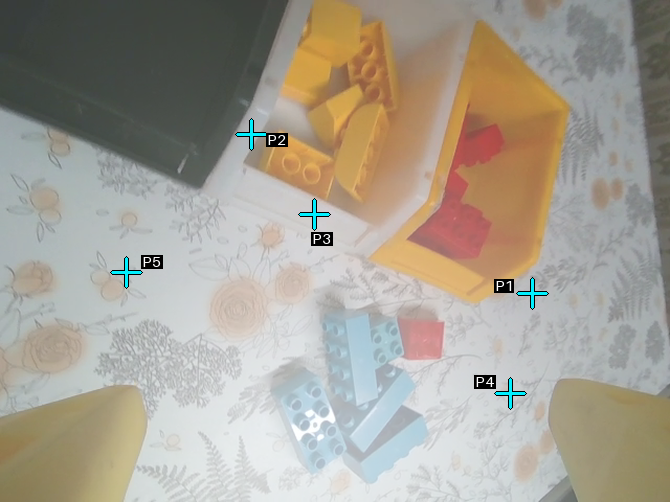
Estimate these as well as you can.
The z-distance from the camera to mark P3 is 26cm.
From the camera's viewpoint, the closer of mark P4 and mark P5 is mark P5.
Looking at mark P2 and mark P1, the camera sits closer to mark P2.
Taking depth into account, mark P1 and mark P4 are 11cm apart.
